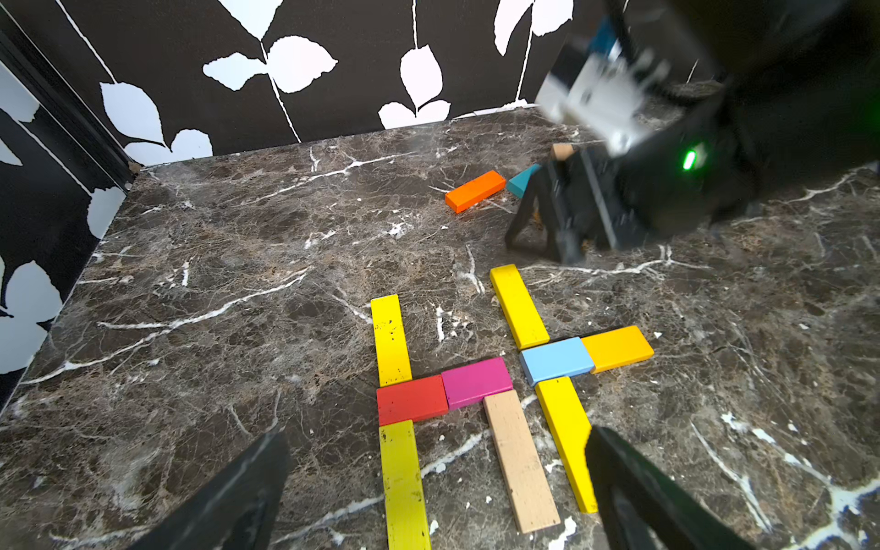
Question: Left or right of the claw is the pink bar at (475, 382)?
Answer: Right

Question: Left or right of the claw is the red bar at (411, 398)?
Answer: Left

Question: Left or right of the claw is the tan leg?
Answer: Right

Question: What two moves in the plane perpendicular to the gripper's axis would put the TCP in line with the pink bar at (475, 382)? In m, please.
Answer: Right by 0.039 metres, then down by 0.123 metres

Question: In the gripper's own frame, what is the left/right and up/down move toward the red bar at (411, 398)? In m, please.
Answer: Left by 0.018 metres, then down by 0.130 metres

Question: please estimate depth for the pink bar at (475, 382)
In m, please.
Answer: ~0.277 metres

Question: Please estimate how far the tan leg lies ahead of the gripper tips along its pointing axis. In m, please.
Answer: ~0.088 metres

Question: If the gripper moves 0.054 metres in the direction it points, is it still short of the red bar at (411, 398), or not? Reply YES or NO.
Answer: YES

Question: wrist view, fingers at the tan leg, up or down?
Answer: Down

